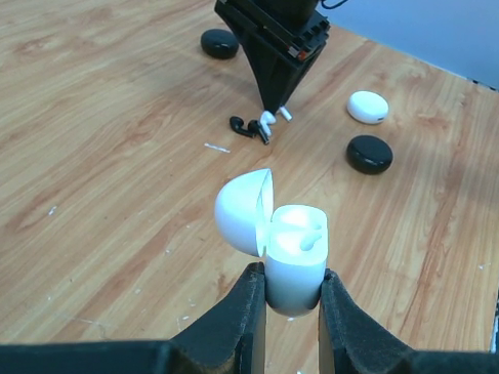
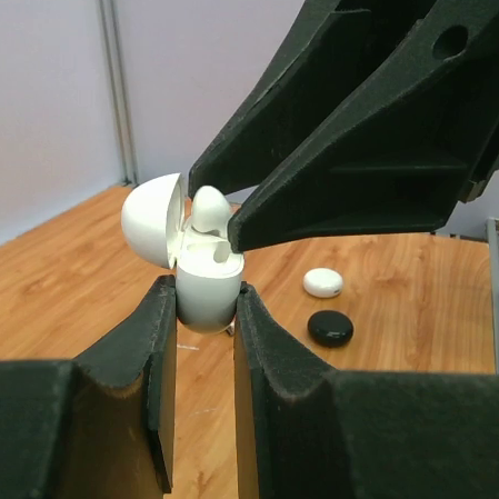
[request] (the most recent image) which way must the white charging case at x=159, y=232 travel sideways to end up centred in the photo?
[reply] Right
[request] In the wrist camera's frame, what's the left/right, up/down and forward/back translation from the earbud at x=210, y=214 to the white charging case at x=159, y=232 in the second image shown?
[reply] 1.5 cm left, 0.6 cm down and 1.1 cm back
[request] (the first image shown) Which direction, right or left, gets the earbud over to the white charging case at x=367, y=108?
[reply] Right
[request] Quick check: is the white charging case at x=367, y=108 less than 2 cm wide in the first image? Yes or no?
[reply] No
